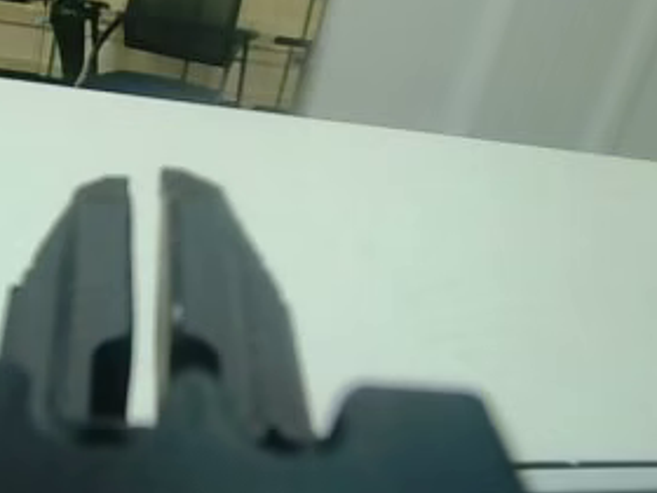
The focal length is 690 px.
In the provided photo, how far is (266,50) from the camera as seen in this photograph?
9.024ft

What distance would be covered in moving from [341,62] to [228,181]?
2314 millimetres

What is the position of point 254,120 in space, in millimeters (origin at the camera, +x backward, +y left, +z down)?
(-678, 70, -122)

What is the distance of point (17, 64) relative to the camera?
2367mm

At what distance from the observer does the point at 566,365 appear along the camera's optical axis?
347mm

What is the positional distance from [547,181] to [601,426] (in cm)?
41.1

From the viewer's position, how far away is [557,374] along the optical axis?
0.336 meters

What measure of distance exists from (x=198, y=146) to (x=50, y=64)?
2.149 metres

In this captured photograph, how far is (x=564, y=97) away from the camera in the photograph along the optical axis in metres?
2.947

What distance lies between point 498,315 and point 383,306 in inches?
2.44

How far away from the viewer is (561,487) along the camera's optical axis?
22.3 cm

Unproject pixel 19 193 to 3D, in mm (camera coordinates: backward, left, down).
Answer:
(-367, 172, -30)

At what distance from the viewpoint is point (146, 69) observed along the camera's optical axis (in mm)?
2404

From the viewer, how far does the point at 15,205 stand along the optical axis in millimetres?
350

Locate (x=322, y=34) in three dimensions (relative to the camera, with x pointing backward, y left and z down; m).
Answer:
(-2.671, 0.024, -0.794)

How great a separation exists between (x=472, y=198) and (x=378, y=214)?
0.116 metres

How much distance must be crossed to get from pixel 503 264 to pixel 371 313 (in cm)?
13.8

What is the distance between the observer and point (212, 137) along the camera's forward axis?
577 millimetres
